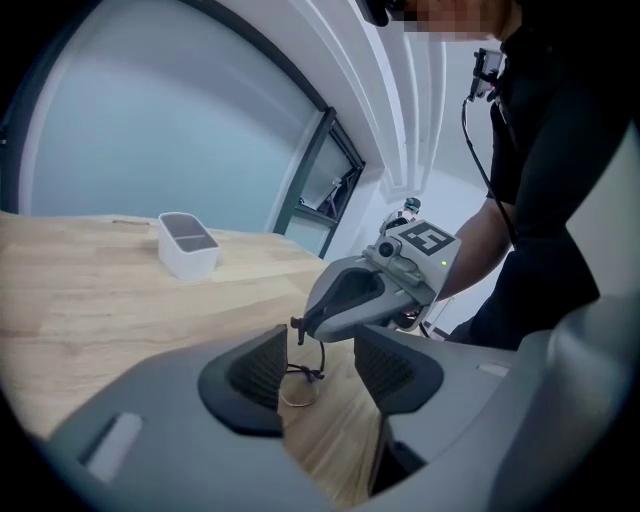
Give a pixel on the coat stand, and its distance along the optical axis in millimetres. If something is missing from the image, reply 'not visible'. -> not visible
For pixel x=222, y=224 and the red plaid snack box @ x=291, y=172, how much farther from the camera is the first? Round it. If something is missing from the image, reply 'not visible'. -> not visible
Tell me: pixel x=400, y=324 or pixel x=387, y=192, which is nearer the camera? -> Pixel x=400, y=324.
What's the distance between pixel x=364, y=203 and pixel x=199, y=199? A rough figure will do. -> 1714 mm.
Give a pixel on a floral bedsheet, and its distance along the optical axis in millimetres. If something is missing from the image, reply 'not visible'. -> not visible
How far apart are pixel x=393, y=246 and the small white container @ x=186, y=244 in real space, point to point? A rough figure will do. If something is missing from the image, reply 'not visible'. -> 366 mm.
